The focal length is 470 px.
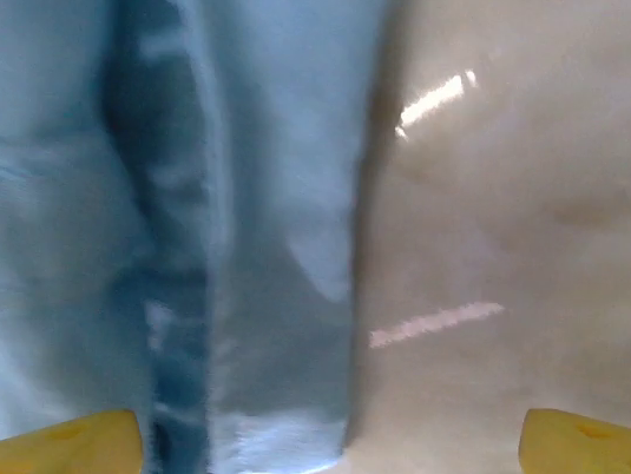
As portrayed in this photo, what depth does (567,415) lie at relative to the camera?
82 millimetres

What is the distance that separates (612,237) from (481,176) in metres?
0.026

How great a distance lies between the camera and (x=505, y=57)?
82 mm

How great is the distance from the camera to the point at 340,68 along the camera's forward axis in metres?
0.088

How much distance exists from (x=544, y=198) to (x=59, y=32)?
95mm

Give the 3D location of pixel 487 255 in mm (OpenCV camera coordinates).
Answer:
(36, 4, 95)

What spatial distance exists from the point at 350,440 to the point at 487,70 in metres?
0.101

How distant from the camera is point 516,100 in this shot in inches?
3.29

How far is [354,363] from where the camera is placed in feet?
0.390

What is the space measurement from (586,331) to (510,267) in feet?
0.067

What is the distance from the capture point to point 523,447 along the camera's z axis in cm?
9.1

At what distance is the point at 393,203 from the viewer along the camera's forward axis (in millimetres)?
100

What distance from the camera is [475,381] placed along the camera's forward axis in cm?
10.6

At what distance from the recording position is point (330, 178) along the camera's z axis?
9.6 cm

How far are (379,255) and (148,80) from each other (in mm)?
65

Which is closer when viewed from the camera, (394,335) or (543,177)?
(543,177)

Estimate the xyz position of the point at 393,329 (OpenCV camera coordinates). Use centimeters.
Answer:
(1.9, 2.2, 11.0)

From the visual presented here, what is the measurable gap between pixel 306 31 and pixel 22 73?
51mm

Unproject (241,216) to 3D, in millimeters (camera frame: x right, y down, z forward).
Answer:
(-15, -4, 97)

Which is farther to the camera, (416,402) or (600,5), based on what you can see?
(416,402)
